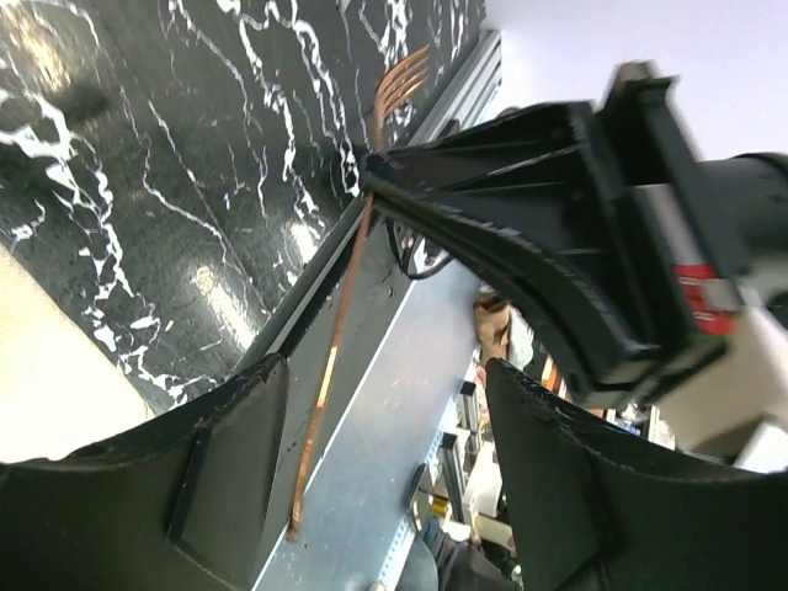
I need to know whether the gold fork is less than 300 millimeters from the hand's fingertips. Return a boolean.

false

